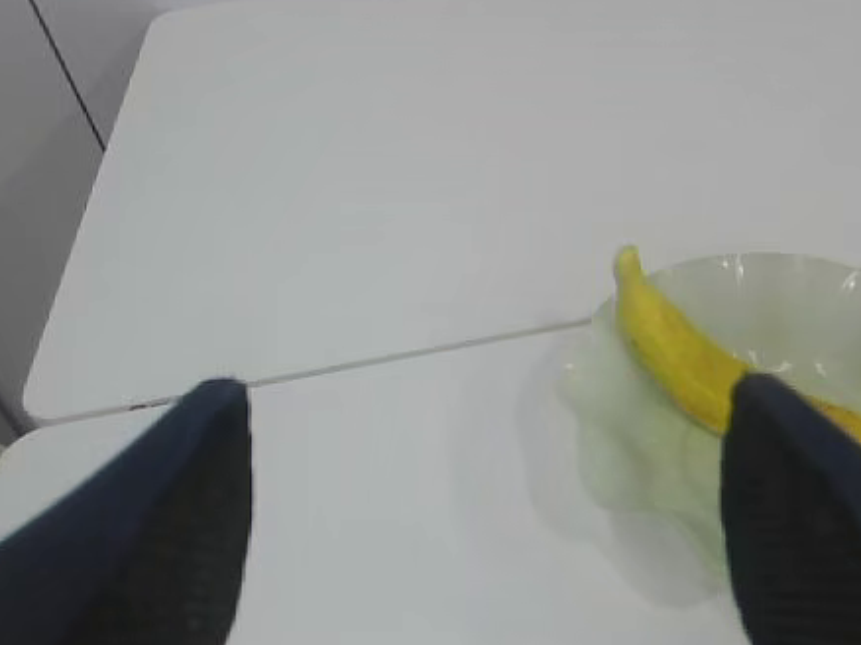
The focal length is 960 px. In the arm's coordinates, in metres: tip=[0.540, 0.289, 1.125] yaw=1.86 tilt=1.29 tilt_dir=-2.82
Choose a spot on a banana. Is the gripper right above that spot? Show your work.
Banana: at (698, 374)
Where the gripper would land: below the image
Error right in the image ≈ 0.091 m
Error up in the image ≈ 0.293 m
Image right, in the arm's axes = (cos(yaw), sin(yaw)) = (cos(1.86), sin(1.86)) = (-0.285, 0.958)
Image up, in the arm's axes = (-sin(yaw), cos(yaw)) = (-0.958, -0.285)
Move = error right × image right + error up × image up = 0.091 × (-0.285, 0.958) + 0.293 × (-0.958, -0.285) = (-0.307, 0.004) m
Goal = tip + move = (0.540, 0.289) + (-0.307, 0.004) = (0.233, 0.293) m
Length of the move = √((-0.307)² + 0.004²) = 0.307 m
Lined up (within 0.02 m)? 0.307 ≥ 0.02, so no
